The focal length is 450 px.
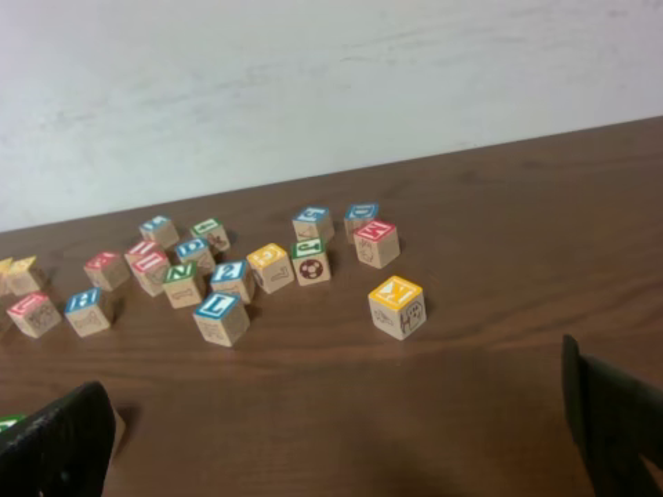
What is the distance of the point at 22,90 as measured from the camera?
1.885 ft

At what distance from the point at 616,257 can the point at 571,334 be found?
0.336 ft

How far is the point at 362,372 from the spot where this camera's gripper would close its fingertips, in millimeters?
224

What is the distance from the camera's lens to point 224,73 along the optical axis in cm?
55.0

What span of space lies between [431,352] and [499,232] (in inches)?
6.33

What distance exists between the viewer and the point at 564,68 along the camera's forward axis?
52.9cm

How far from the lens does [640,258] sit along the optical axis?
351 millimetres

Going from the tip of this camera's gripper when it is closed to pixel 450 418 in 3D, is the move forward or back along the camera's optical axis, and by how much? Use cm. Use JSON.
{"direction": "forward", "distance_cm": 17.2}

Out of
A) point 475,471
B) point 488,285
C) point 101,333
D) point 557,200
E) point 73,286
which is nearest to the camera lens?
point 475,471

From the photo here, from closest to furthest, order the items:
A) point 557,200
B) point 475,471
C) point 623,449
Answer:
point 623,449 → point 475,471 → point 557,200

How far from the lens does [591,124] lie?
0.562 m

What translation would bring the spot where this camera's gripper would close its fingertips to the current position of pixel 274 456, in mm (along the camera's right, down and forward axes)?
(-33, 92, 176)

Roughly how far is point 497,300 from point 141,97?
495 millimetres

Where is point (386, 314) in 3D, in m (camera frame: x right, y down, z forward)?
(0.039, 0.048, 0.326)

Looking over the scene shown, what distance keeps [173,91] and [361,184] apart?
0.877 ft

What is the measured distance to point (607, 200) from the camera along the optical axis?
426 millimetres

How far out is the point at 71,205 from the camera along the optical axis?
2.173 ft

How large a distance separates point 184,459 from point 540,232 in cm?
34.1

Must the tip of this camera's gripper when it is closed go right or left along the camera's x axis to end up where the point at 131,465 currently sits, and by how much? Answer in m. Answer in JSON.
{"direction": "left", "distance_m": 0.127}

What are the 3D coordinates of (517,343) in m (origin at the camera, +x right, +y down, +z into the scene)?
(0.126, 0.064, 0.306)

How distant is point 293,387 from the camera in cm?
31.4

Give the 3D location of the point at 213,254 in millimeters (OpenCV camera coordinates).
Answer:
(-129, 7, 488)

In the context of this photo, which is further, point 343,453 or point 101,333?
point 101,333

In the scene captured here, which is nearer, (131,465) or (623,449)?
(623,449)

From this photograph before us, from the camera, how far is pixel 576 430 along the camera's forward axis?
8.6 centimetres

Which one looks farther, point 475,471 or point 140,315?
point 140,315

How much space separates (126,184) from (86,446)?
24.64 inches
